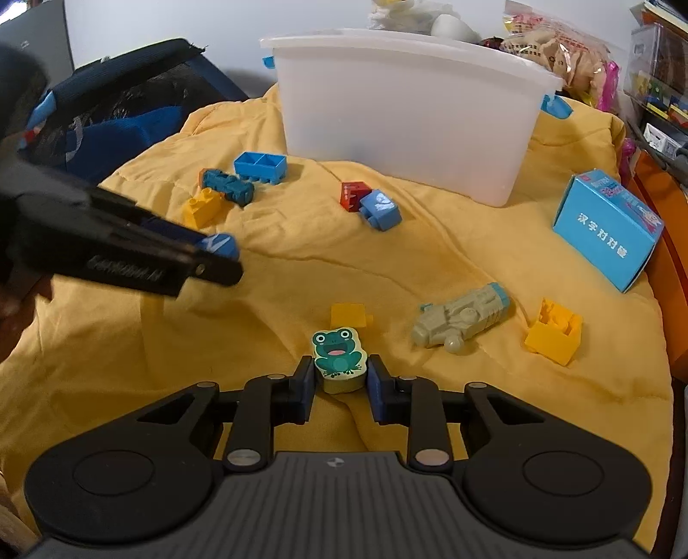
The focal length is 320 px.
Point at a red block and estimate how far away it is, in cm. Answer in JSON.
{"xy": [352, 191], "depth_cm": 24.3}
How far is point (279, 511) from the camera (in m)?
0.041
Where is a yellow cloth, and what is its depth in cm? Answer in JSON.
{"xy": [101, 352], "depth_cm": 16.0}
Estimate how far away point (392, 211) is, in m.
0.230
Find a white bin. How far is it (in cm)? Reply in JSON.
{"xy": [445, 113], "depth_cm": 22.1}
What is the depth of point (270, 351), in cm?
16.9
